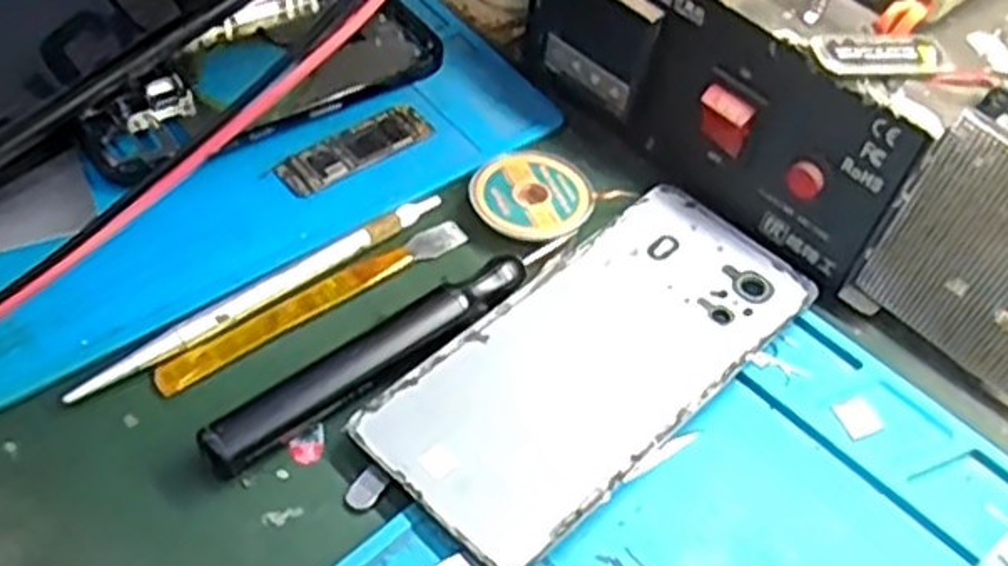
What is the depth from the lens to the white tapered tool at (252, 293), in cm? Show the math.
Edge pixels: (61, 400), (440, 200)
True size across the line of sight: about 14.8 cm
Size in pixels = sqrt((440 - 61)^2 + (400 - 200)^2) = 429 px
Focal length: about 980 px
Distance = focal length * true size / size in pixels = 980 * 14.8 / 429 = 33.8 cm
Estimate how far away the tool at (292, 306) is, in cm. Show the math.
Edge pixels: (155, 385), (459, 226)
True size across the line of sight: about 11.9 cm
Size in pixels = sqrt((459 - 155)^2 + (385 - 226)^2) = 343 px
Distance = focal length * true size / size in pixels = 980 * 11.9 / 343 = 34.0 cm
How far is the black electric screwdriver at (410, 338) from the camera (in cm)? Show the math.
Edge pixels: (213, 464), (574, 233)
True size across the line of sight: about 14.1 cm
Size in pixels = sqrt((574 - 213)^2 + (464 - 233)^2) = 429 px
Distance = focal length * true size / size in pixels = 980 * 14.1 / 429 = 32.2 cm
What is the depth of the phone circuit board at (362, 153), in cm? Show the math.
Edge pixels: (283, 183), (420, 115)
True size across the line of sight: about 5.9 cm
Size in pixels = sqrt((420 - 283)^2 + (183 - 115)^2) = 153 px
Distance = focal length * true size / size in pixels = 980 * 5.9 / 153 = 37.8 cm
